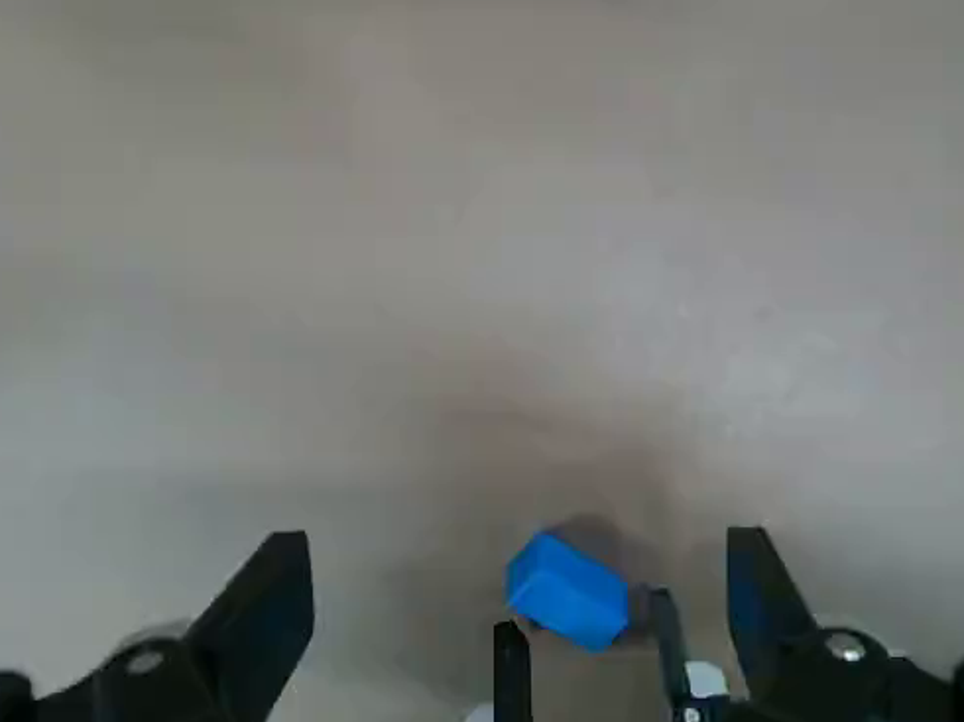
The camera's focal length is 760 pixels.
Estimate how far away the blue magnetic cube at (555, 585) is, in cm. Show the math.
Actual size: about 4.3 cm
Opposite edges: (513, 560), (625, 627)
Size in pixels = sqrt((625 - 513)^2 + (627 - 560)^2) = 131 px
Depth = focal length * actual size / size in pixels = 760 * 4.3 / 131 = 24.9 cm
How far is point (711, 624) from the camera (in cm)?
28.9
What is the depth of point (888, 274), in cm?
24.5
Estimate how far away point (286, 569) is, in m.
0.128
